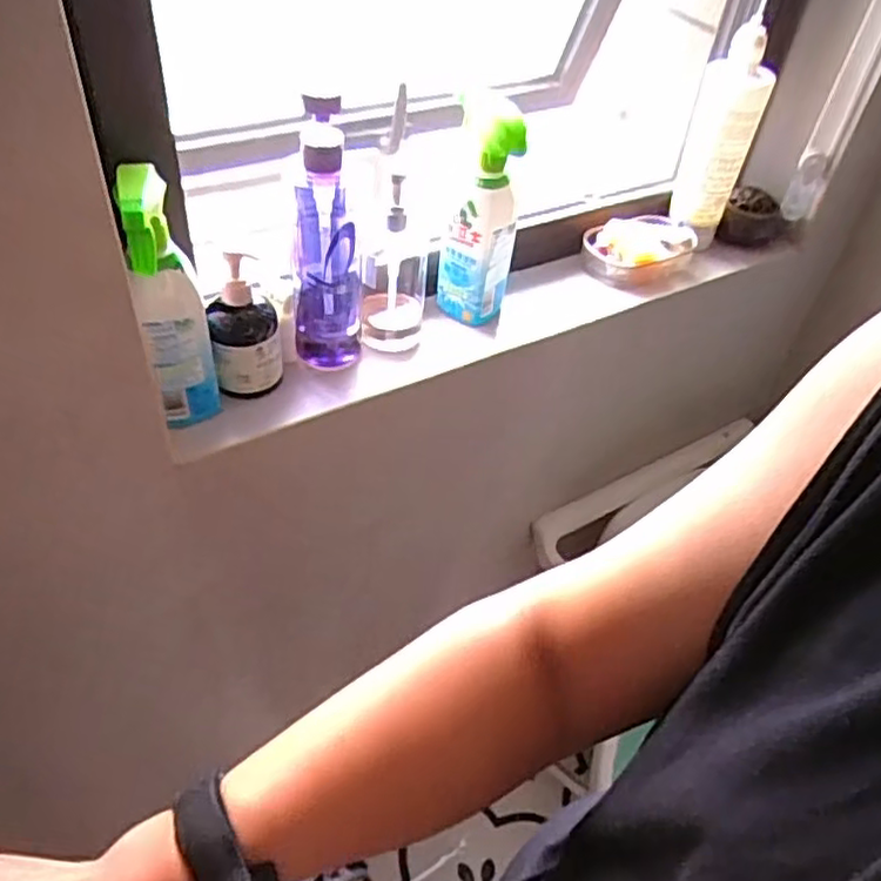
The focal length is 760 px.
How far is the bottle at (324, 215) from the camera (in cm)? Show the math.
Opposite edges: (327, 95), (327, 370)
Real size ≈ 25.5 cm
Size in the image = 370 - 95 = 275 px
Distance = focal length · real size / size in the image = 760 · 25.5 / 275 = 70.5 cm
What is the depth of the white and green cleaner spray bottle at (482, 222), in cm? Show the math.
Opposite edges: (499, 94), (466, 325)
Real size ≈ 23.7 cm
Size in the image = √((499 - 466)² + (325 - 94)²) = 233 px
Distance = focal length · real size / size in the image = 760 · 23.7 / 233 = 77.3 cm
